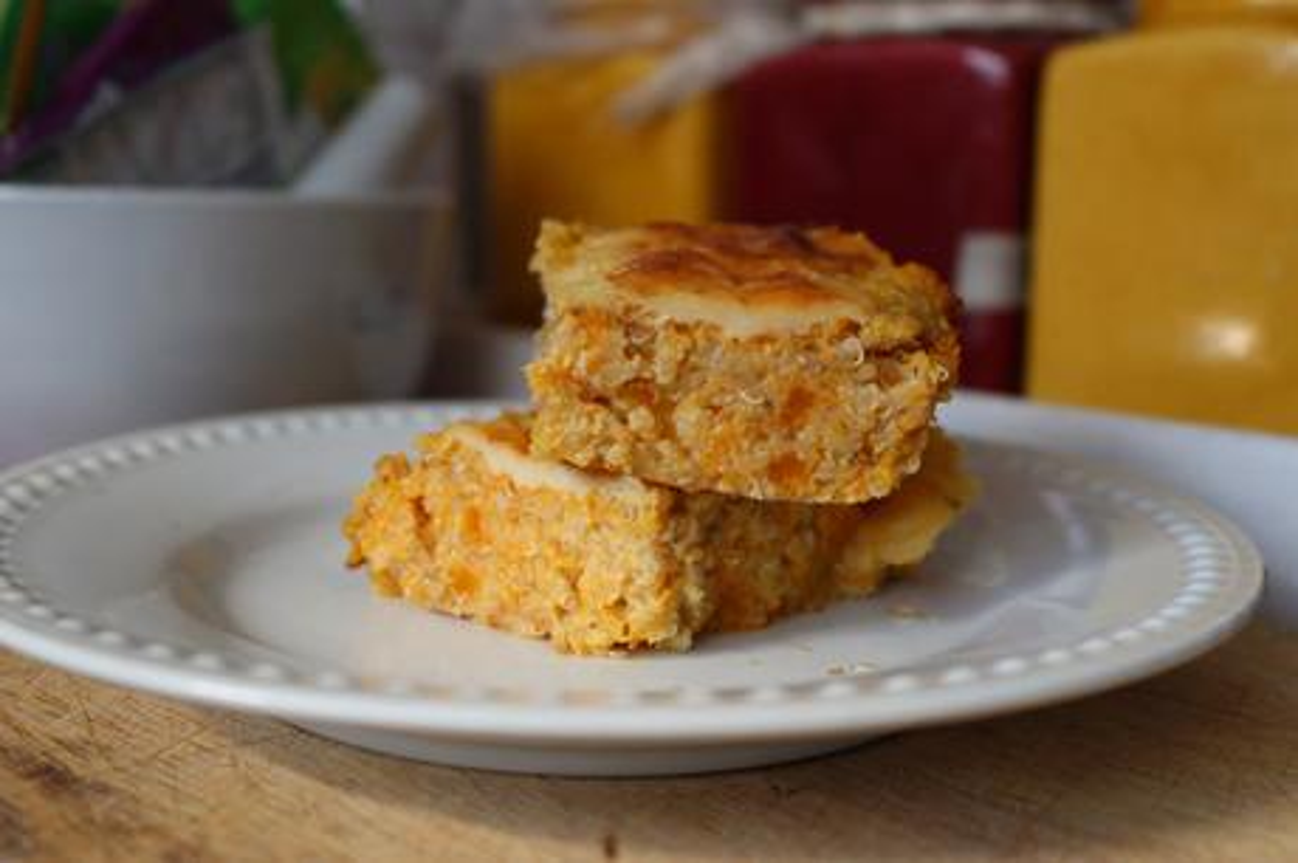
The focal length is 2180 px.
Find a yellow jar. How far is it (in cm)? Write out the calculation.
Pixel: (585, 159)
Opposite edges: (492, 227), (712, 97)
Apparent size = √((712 - 492)² + (227 - 97)²) = 256 px
Real size ≈ 7.3 cm
Distance = focal length · real size / apparent size = 2180 · 7.3 / 256 = 62.2 cm
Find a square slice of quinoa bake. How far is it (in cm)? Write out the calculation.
Pixel: (622, 545)
Opposite edges: (345, 528), (926, 551)
Apparent size = √((926 - 345)² + (551 - 528)²) = 581 px
Real size ≈ 10.0 cm
Distance = focal length · real size / apparent size = 2180 · 10.0 / 581 = 37.5 cm
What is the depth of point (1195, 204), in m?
0.483
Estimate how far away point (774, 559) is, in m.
0.376
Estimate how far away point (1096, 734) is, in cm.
35.2
